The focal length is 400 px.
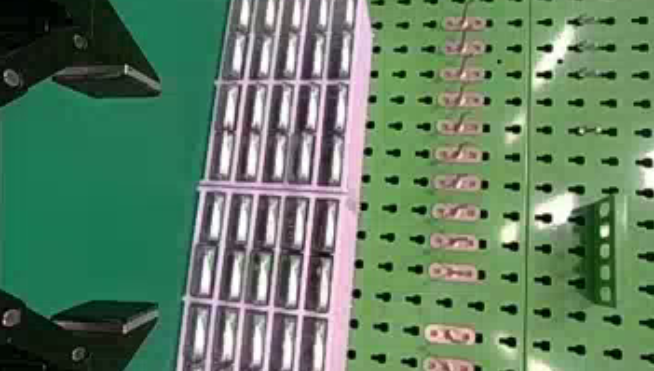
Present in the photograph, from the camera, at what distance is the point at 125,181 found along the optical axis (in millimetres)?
458

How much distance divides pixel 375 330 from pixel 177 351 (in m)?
0.30

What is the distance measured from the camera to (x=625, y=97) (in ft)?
2.12

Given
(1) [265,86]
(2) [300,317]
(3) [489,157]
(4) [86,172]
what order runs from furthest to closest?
(3) [489,157]
(1) [265,86]
(2) [300,317]
(4) [86,172]

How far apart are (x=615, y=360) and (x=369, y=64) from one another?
0.62m

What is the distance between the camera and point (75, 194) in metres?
0.39

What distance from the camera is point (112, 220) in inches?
17.37

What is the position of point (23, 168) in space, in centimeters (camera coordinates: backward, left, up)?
(-34.1, 25.5, 1.4)

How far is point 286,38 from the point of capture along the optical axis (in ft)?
2.05

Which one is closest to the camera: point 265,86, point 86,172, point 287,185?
point 86,172

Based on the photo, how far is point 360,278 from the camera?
0.67 metres

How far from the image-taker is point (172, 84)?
53.3cm

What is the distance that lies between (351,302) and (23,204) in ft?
1.56

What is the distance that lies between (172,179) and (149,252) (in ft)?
0.33

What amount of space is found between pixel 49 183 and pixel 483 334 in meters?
0.60

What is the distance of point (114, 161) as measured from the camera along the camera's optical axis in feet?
1.45

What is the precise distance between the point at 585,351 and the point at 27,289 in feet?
2.32

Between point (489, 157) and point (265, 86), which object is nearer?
point (265, 86)

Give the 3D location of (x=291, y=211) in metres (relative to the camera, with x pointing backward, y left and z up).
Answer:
(-0.567, 0.049, -0.037)

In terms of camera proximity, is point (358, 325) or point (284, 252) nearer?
point (284, 252)

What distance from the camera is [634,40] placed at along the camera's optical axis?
0.66m

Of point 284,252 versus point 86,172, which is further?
point 284,252

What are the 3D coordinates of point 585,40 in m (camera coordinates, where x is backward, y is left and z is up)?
(-0.680, -0.442, 0.248)
